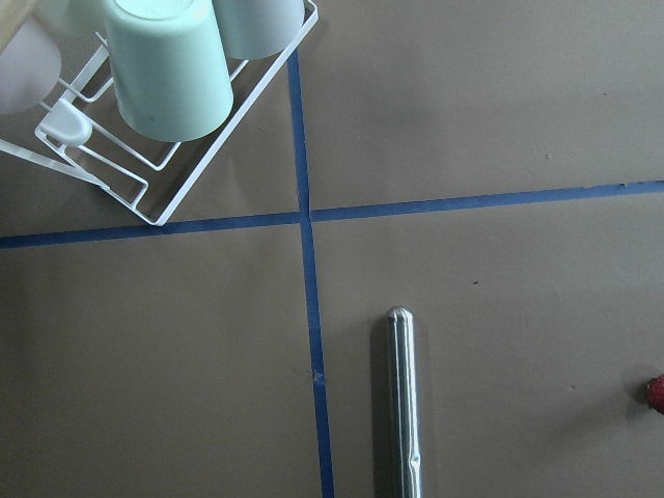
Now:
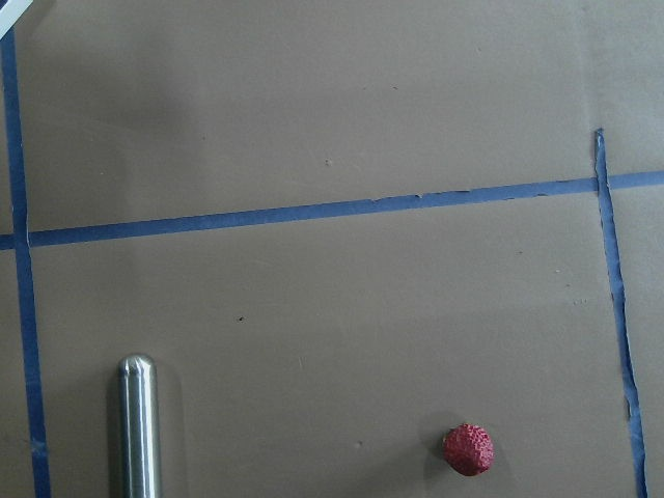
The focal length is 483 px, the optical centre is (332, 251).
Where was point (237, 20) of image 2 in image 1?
[472, 39]
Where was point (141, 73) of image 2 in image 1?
[396, 84]
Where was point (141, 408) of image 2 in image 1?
[406, 348]
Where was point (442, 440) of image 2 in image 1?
[645, 387]
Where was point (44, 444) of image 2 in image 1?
[322, 375]
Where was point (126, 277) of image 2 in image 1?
[385, 247]
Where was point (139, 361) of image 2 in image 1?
[403, 311]
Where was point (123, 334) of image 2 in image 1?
[383, 292]
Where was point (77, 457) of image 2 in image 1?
[347, 386]
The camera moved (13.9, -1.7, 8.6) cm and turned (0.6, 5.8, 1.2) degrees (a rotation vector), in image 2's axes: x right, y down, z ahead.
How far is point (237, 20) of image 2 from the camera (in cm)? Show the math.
In image 1: (472, 39)
Lens distortion: small
Corrected for the turn = (472, 39) rotated by (-0.6, -5.8, -1.2) degrees = (416, 48)
Parallax in x = 416 − 237 = 179 px
Pixels from centre = 416 − 332 = 84 px
Depth = (focal length × move right − pixels from centre × move ahead) / parallax = (483 × 13.9 − 84 × 8.6) / 179 = (6713.7 − 722.4) / 179 = 5991.3 / 179 = 33.5 cm
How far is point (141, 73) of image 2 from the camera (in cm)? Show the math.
In image 1: (396, 84)
Lens distortion: small
Corrected for the turn = (396, 84) rotated by (-0.6, -5.8, -1.2) degrees = (343, 90)
Parallax in x = 343 − 141 = 202 px
Pixels from centre = 343 − 332 = 11 px
Depth = (focal length × move right − pixels from centre × move ahead) / parallax = (483 × 13.9 − 11 × 8.6) / 202 = (6713.7 − 94.6) / 202 = 6619.1 / 202 = 32.8 cm
